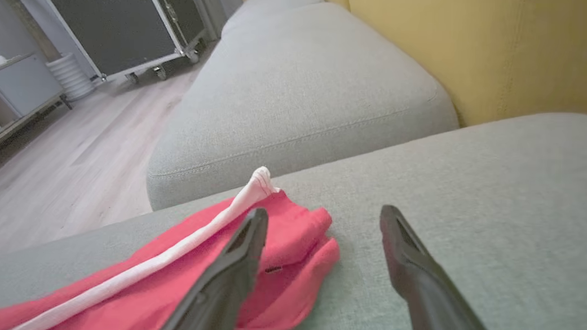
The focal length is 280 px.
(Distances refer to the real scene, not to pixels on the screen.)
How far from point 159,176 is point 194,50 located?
233.1cm

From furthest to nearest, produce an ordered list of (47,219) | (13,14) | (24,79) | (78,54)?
(78,54) → (13,14) → (24,79) → (47,219)

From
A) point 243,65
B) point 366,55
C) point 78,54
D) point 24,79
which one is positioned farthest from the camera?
point 78,54

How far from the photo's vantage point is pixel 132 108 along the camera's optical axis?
6.629 feet

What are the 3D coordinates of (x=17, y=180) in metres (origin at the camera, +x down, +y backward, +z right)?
(0.087, -1.593, -1.496)

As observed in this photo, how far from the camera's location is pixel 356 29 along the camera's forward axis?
29.84 inches

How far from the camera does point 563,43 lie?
0.323 metres

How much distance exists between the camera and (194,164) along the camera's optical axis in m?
0.469

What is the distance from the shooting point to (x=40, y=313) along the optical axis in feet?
0.621

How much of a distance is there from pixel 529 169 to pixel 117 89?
2978 mm

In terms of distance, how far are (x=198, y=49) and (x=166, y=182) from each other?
8.591ft

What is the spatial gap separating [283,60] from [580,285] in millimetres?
614

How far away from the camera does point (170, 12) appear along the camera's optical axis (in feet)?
7.283

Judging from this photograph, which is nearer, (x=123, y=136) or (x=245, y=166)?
(x=245, y=166)

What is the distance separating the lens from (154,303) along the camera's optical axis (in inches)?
6.81

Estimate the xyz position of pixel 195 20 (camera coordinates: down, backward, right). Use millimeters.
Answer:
(-1296, -2723, -877)

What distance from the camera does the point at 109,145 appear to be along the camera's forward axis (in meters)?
1.592

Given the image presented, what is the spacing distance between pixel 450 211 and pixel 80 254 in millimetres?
354

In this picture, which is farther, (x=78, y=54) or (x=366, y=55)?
(x=78, y=54)

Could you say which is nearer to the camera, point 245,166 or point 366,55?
point 245,166

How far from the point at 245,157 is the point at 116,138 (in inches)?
59.08

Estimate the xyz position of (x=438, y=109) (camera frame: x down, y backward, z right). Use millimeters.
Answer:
(-88, -432, 230)

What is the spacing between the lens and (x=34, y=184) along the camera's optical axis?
1.482 m
